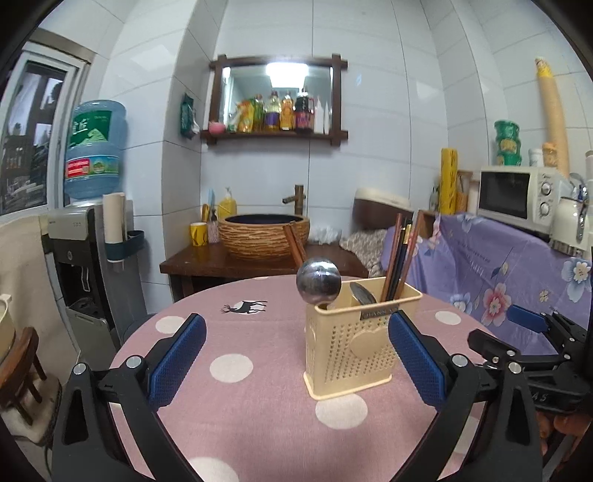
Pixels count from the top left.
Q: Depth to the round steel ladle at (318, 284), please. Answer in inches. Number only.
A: 9.1
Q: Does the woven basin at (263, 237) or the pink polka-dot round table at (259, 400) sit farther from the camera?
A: woven basin
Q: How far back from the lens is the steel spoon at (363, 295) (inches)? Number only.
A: 10.3
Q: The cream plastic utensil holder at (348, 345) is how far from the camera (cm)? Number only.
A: 24.5
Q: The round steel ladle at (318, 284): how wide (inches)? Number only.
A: 1.9
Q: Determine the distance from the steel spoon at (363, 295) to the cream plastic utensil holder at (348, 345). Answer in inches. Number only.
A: 2.5
